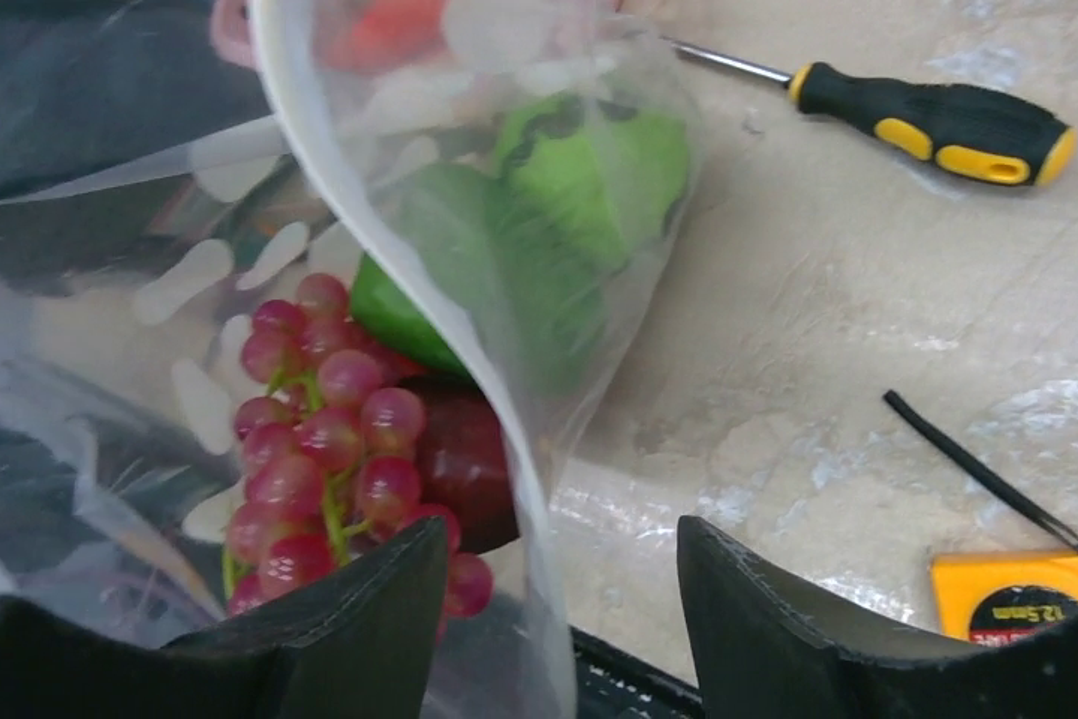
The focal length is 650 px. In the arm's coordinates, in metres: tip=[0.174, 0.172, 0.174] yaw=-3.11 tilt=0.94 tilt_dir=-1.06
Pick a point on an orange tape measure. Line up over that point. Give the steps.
Orange tape measure: pixel (1021, 592)
Going straight down, the gripper lands at: (755, 470)
Gap right in the image ≈ 0.096 m
Gap up in the image ≈ -0.037 m
Image right, in the arm's axes = (cos(yaw), sin(yaw)) = (cos(-3.11), sin(-3.11)) = (-1.000, -0.032)
Image up, in the arm's axes = (-sin(yaw), cos(yaw)) = (0.032, -1.000)
Move = gap right * image right + gap up * image up = 0.096 * (-1.000, -0.032) + (-0.037) * (0.032, -1.000) = (-0.097, 0.034) m
Target = tip + move = (0.174, 0.172) + (-0.097, 0.034) = (0.077, 0.206) m
Distance to move = sqrt((-0.097)^2 + 0.034^2) = 0.103 m
Already lined up (within 0.02 m)? 0.103 >= 0.02, so no
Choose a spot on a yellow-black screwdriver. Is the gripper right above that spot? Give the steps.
Yellow-black screwdriver: pixel (939, 123)
Going straight down, the gripper lands at: (755, 470)
Gap right in the image ≈ 0.077 m
Gap up in the image ≈ 0.130 m
Image right, in the arm's axes = (cos(yaw), sin(yaw)) = (cos(-3.11), sin(-3.11)) = (-1.000, -0.032)
Image up, in the arm's axes = (-sin(yaw), cos(yaw)) = (0.032, -1.000)
Move = gap right * image right + gap up * image up = 0.077 * (-1.000, -0.032) + 0.130 * (0.032, -1.000) = (-0.073, -0.132) m
Target = tip + move = (0.174, 0.172) + (-0.073, -0.132) = (0.101, 0.040) m
Distance to move = sqrt((-0.073)^2 + (-0.132)^2) = 0.151 m
Lined up (within 0.02 m)? 0.151 >= 0.02, so no
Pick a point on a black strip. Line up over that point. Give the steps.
Black strip: pixel (984, 472)
Going straight down, the gripper lands at: (755, 470)
Gap right in the image ≈ 0.087 m
Gap up in the image ≈ 0.003 m
Image right, in the arm's axes = (cos(yaw), sin(yaw)) = (cos(-3.11), sin(-3.11)) = (-1.000, -0.032)
Image up, in the arm's axes = (-sin(yaw), cos(yaw)) = (0.032, -1.000)
Move = gap right * image right + gap up * image up = 0.087 * (-1.000, -0.032) + 0.003 * (0.032, -1.000) = (-0.087, -0.006) m
Target = tip + move = (0.174, 0.172) + (-0.087, -0.006) = (0.087, 0.166) m
Distance to move = sqrt((-0.087)^2 + (-0.006)^2) = 0.087 m
Already lined up (within 0.02 m)? 0.087 >= 0.02, so no
